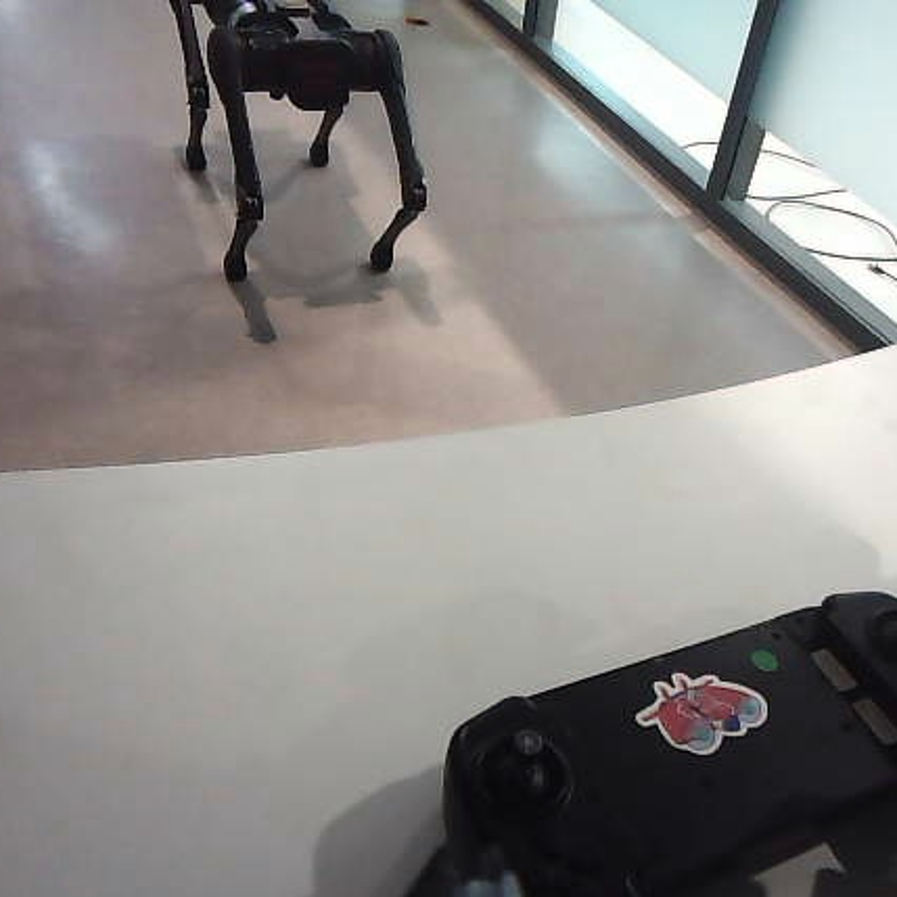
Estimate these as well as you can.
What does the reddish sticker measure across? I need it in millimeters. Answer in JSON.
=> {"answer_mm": 35}
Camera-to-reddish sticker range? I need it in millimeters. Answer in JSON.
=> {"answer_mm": 351}
